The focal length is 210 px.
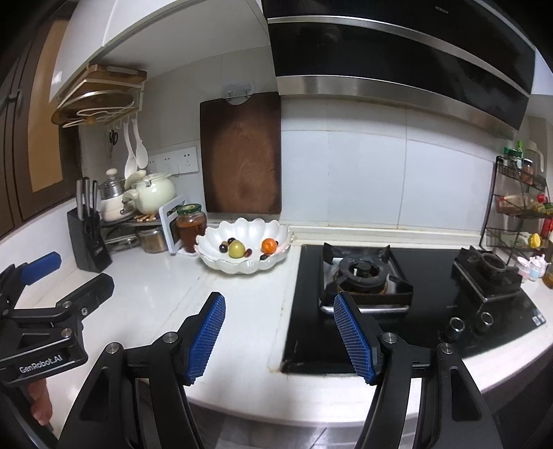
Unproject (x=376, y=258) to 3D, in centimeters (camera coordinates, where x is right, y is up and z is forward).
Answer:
(24.7, -5.2, 50.3)

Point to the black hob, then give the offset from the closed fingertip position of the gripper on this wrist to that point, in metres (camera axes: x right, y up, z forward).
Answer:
(432, 310), offset (0.342, -0.128, 0.238)

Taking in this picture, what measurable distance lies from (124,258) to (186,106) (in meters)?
0.589

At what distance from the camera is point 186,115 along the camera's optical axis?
24.03 inches

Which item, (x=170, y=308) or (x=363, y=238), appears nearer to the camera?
(x=170, y=308)

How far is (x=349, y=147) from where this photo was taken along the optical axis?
58.7 cm

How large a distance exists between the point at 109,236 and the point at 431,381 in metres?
1.006

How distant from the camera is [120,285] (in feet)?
1.604

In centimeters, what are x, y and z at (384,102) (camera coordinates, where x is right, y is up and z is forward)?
(32.2, 41.5, 49.7)

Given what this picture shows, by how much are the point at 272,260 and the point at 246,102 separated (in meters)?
0.474

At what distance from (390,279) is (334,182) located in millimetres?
358

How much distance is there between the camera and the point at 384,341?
70 mm

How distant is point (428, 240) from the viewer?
641mm

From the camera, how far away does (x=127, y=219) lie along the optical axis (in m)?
0.622

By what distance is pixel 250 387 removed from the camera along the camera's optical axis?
26.8 centimetres

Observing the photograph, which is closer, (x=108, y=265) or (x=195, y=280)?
(x=195, y=280)

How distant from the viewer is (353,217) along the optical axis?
683 millimetres

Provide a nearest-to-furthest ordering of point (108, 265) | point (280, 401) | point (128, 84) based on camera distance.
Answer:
point (280, 401) → point (128, 84) → point (108, 265)
